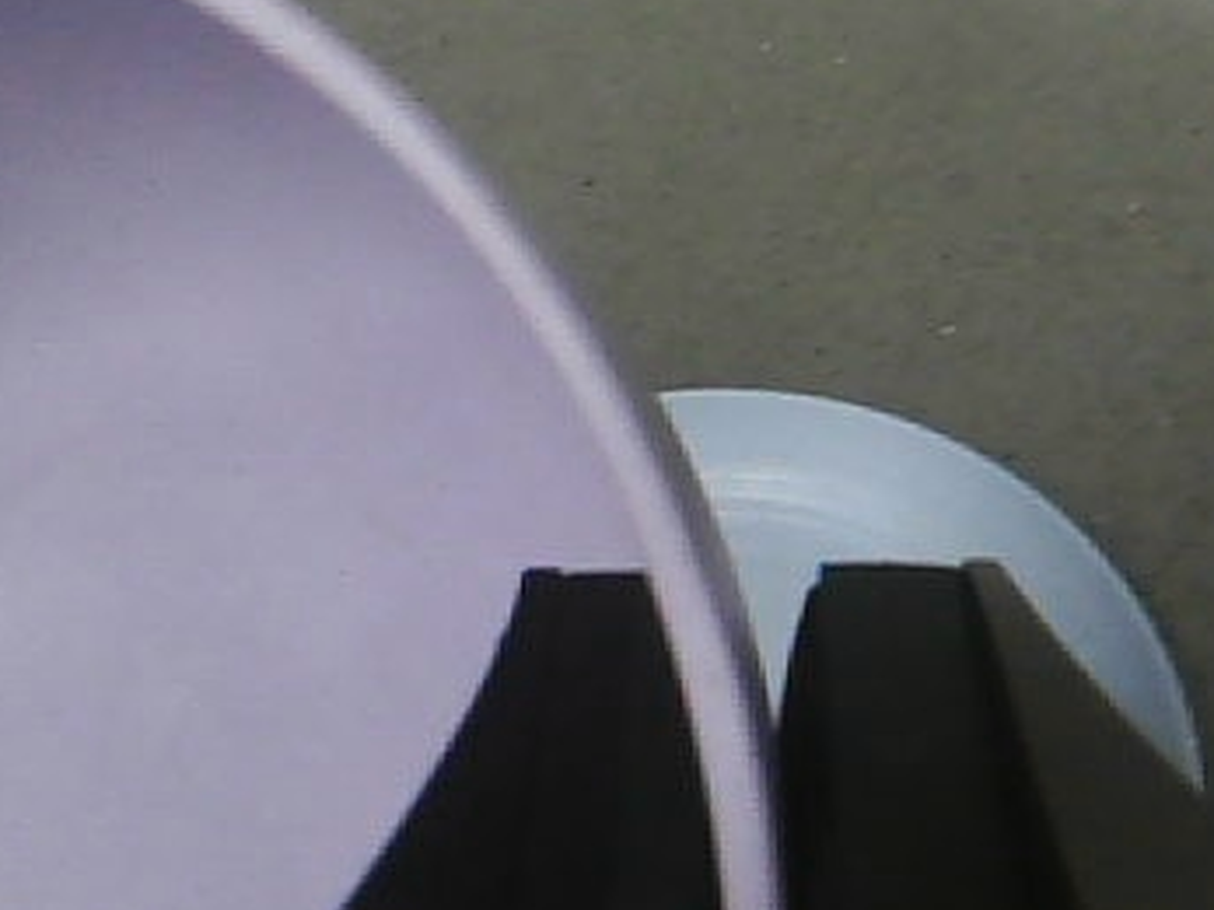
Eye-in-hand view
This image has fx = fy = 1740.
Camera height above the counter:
35.2 cm
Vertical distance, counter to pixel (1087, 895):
28.0 cm
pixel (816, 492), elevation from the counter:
1.8 cm
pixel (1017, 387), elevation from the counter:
0.0 cm
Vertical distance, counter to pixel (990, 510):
2.6 cm
